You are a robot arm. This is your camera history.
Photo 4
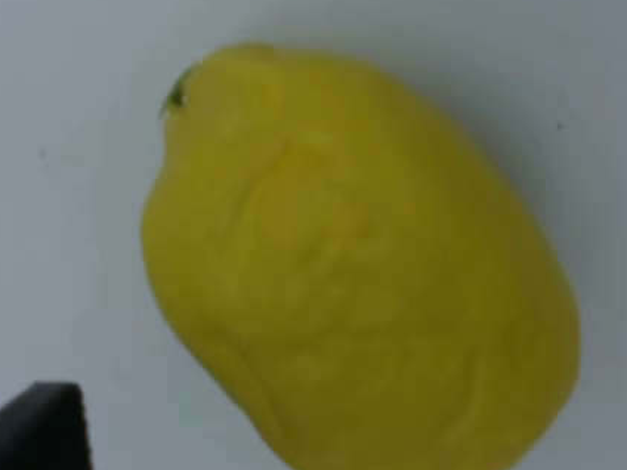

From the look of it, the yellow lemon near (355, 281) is 14.4 cm from the camera.
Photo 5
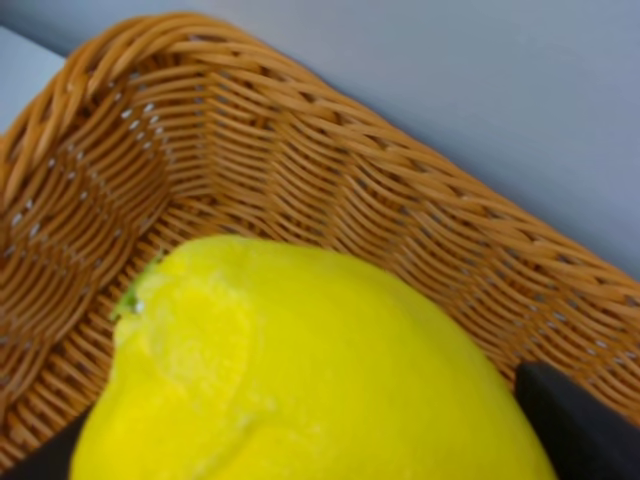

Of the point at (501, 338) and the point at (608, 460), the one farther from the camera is the point at (501, 338).
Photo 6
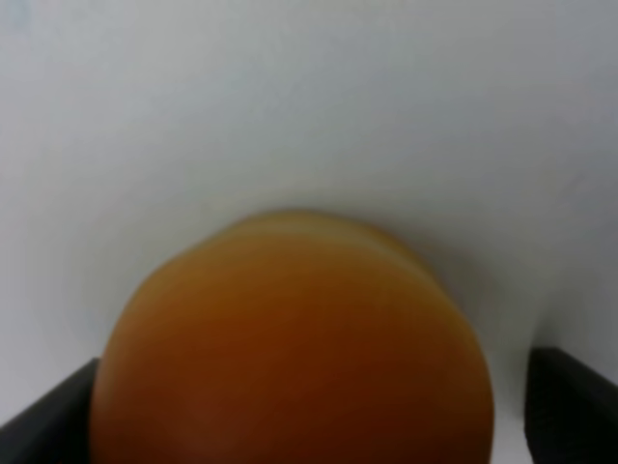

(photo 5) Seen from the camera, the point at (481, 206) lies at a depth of 23.3 cm.
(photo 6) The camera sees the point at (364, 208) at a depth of 11.8 cm.
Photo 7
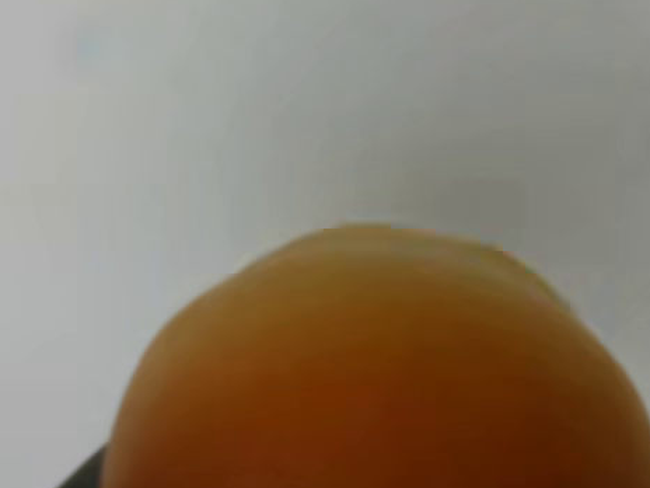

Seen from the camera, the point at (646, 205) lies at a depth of 17.7 cm.
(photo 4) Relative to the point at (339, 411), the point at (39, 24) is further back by 3.3 cm.
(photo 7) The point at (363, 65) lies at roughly 16.6 cm from the camera.
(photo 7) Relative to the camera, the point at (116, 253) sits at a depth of 18.2 cm.
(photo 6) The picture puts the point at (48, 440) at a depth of 9.1 cm.
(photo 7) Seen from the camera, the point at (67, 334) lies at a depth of 19.1 cm.
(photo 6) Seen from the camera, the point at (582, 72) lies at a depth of 10.8 cm.
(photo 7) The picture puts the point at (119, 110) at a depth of 17.0 cm.
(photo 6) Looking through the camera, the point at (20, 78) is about 11.0 cm away.
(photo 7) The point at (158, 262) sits 18.3 cm from the camera.
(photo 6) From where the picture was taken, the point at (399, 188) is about 11.7 cm away.
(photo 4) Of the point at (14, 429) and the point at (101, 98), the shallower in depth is the point at (14, 429).
